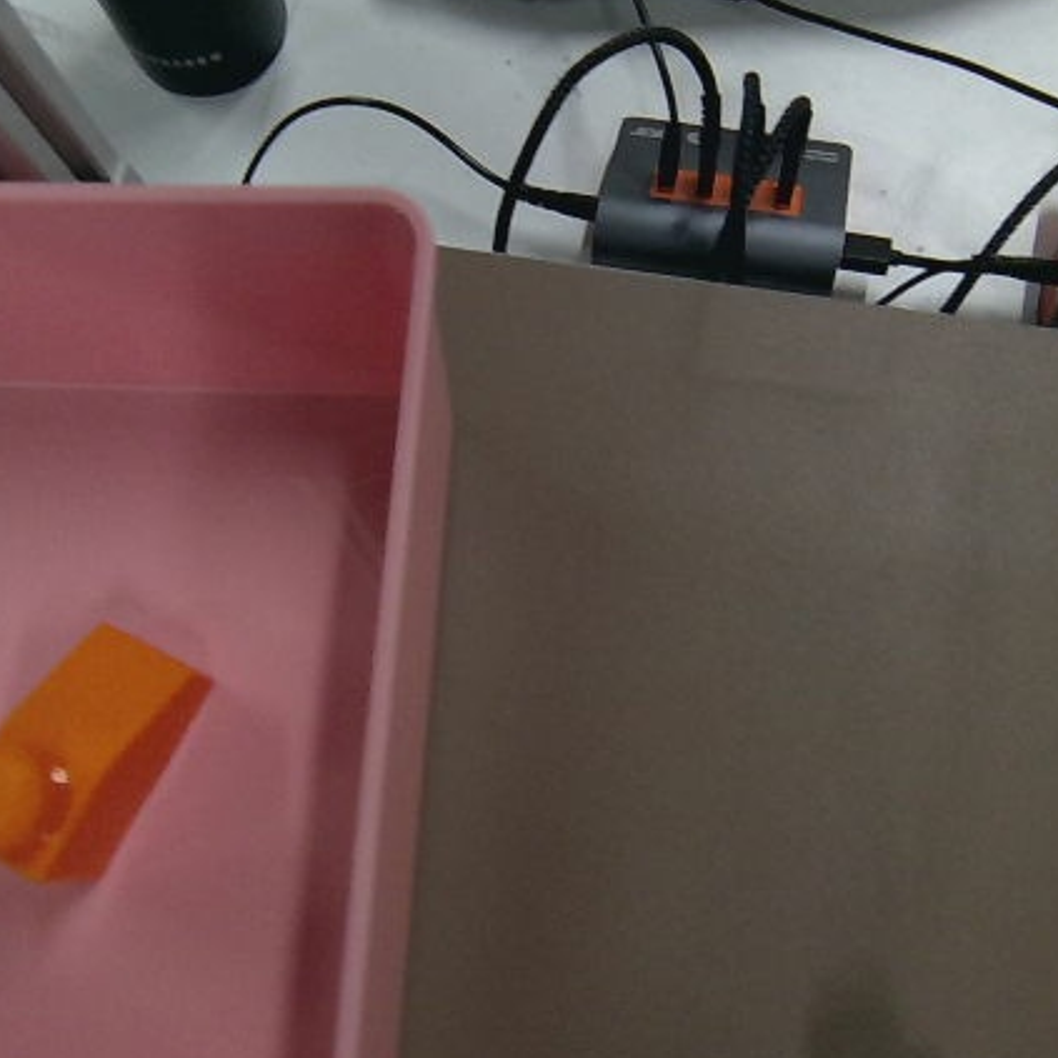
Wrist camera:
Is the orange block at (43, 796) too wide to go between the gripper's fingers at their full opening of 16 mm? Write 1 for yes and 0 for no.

1

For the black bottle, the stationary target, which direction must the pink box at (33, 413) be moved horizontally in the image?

right

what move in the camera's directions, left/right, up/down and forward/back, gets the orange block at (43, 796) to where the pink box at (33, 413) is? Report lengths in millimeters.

23 left, 100 up and 49 forward

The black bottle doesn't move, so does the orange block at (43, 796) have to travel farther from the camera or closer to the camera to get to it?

farther

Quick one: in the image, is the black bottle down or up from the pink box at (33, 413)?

up

